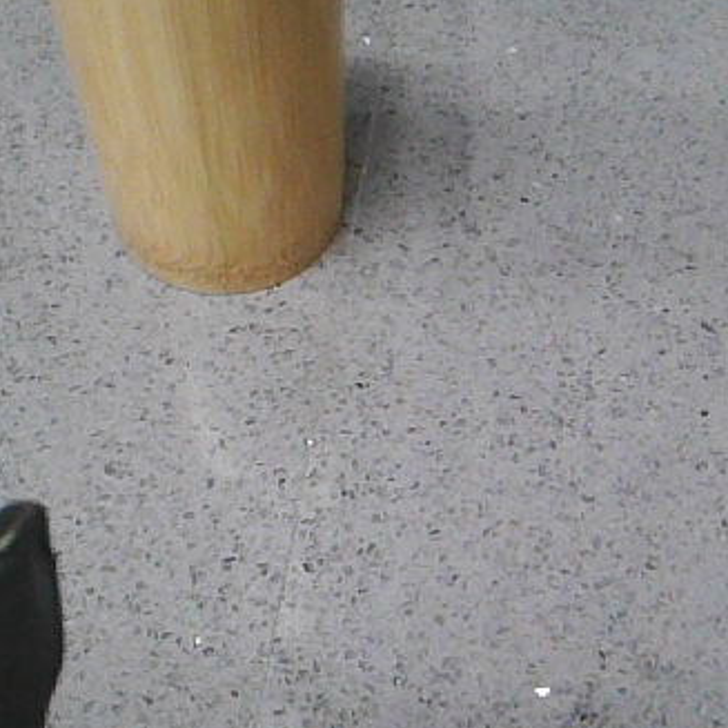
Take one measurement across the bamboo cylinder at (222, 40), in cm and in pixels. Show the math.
Real size ≈ 7.4 cm
Edges: (64, 44), (342, 38)
Size in pixels = sqrt((342 - 64)^2 + (44 - 38)^2) = 278 px
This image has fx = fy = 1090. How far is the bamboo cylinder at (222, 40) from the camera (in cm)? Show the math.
Depth = focal length * real size / size in pixels = 1090 * 7.4 / 278 = 29.0 cm
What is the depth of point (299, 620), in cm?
29.6
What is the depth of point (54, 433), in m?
0.326
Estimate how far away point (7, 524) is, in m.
0.106
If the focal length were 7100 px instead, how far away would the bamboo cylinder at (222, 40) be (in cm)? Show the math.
Depth = focal length * real size / size in pixels = 7100 * 7.4 / 278 = 189.0 cm
